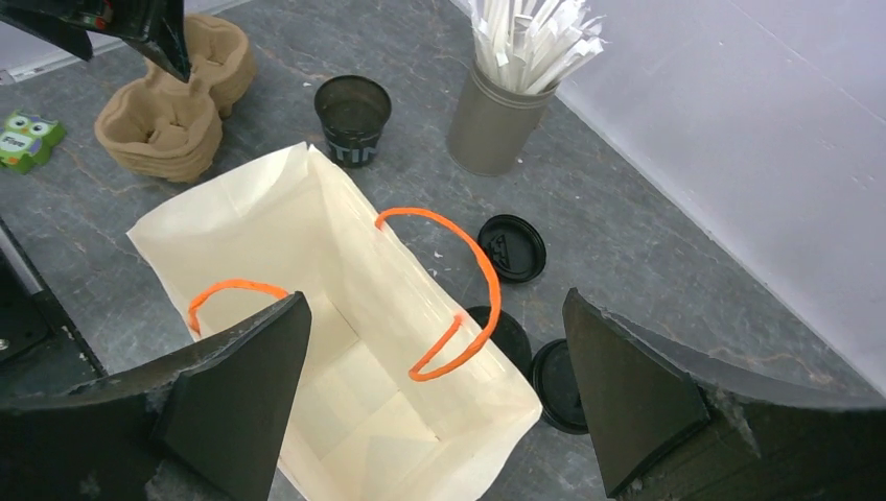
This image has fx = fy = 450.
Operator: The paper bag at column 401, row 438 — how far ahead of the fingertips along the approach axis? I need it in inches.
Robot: 2.5
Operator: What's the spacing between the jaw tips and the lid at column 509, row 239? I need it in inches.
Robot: 17.6
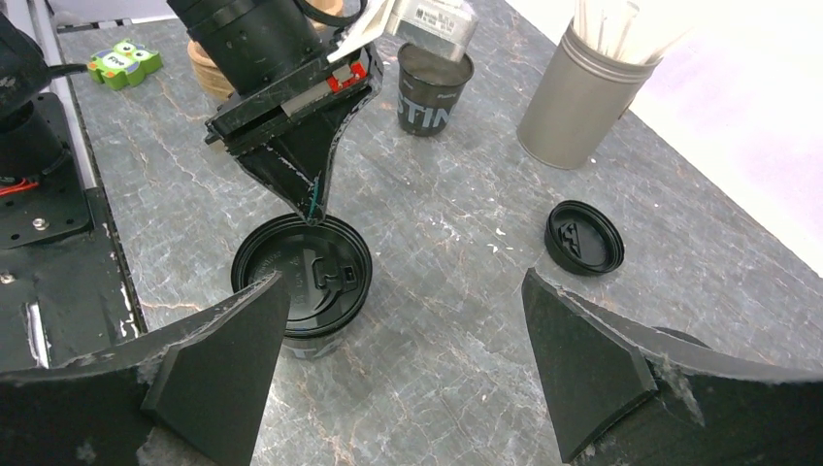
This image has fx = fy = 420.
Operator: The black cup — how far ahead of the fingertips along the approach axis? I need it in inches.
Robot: 14.7
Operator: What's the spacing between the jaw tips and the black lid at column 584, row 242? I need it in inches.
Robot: 15.0
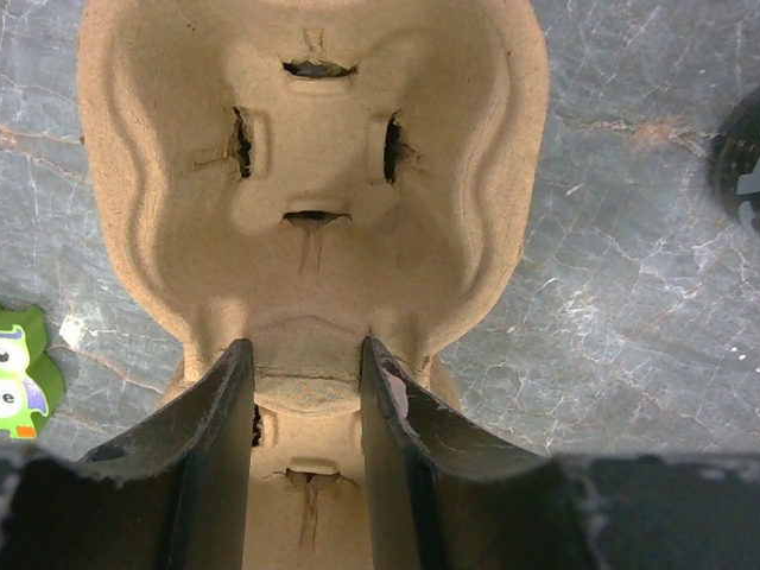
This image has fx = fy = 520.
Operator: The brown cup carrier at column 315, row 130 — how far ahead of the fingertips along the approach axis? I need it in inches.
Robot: 2.2
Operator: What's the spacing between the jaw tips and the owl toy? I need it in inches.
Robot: 7.2
